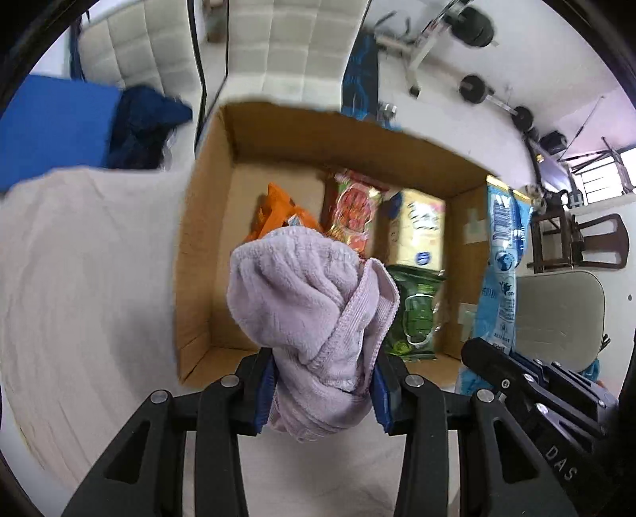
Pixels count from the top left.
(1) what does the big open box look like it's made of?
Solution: it looks like it's made of brown cardboard.
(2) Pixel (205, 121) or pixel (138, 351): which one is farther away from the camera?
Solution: pixel (205, 121)
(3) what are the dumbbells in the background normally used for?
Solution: lifting for exercise
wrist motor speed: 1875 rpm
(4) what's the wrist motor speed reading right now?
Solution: 1875 rpm
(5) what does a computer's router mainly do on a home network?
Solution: passes data between devices and the internet
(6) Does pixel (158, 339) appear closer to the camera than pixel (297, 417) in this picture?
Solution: No.
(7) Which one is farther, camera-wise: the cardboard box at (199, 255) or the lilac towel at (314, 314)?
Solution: cardboard box
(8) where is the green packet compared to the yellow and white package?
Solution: the green packet is right next to the yellow and white package, on the side closer to the gripper.
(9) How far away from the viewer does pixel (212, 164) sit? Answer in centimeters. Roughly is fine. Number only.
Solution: 19
